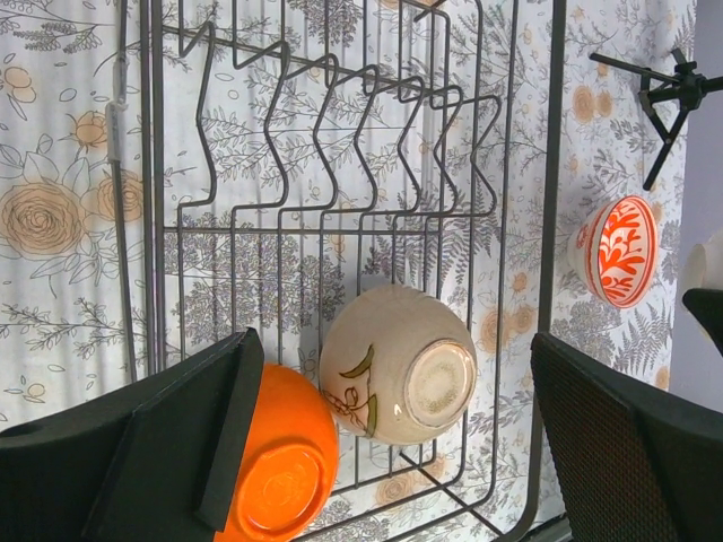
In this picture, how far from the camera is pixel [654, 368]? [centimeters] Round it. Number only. 64
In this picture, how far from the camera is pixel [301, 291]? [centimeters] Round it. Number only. 35
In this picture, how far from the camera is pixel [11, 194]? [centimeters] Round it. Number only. 26
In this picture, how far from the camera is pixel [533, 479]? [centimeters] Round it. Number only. 51
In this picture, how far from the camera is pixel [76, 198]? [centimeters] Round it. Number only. 28
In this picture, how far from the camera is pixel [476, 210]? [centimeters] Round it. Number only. 44
